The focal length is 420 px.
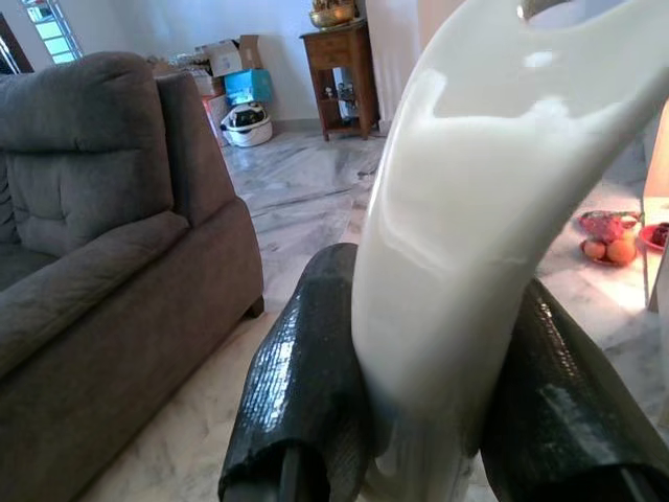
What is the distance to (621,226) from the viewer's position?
1382 mm

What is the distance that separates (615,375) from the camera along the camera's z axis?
0.06 m

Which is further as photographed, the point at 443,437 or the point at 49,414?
the point at 49,414

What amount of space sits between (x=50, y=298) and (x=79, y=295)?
2.15 inches

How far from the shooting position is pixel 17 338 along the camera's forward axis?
0.85m

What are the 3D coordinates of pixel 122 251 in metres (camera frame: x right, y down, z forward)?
(-0.499, 0.015, 0.994)

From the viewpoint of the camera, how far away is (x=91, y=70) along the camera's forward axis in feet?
3.18

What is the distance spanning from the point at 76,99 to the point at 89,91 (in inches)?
1.82

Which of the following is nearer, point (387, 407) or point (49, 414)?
point (387, 407)

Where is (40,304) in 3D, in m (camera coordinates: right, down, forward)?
(-0.622, 0.126, 0.892)

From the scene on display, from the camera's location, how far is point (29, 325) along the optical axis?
0.87 meters

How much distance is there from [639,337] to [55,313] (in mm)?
1425

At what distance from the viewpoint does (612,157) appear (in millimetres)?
64

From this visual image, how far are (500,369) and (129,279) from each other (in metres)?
1.07

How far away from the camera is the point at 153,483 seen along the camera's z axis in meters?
1.08

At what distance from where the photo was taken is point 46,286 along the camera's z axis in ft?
3.03

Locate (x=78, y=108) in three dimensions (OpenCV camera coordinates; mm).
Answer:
(-606, -323, 1001)

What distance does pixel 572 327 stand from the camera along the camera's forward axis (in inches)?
2.57
